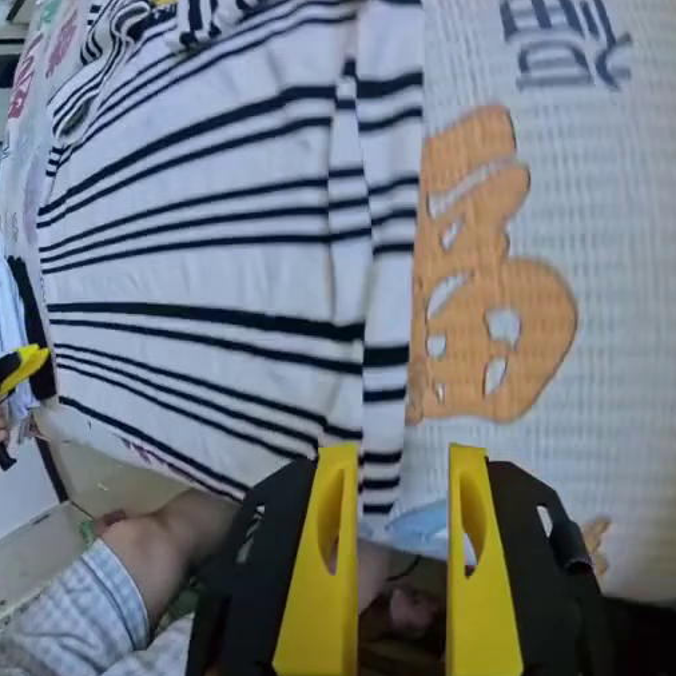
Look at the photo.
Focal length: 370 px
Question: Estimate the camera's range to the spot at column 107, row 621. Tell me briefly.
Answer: Around 14.6 in.

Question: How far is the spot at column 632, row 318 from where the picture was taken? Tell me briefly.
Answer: Depth: 6.0 in.

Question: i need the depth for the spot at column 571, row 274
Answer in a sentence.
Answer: Its depth is about 6.6 in.

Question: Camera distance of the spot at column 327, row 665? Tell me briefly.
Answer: 1.9 in from the camera.

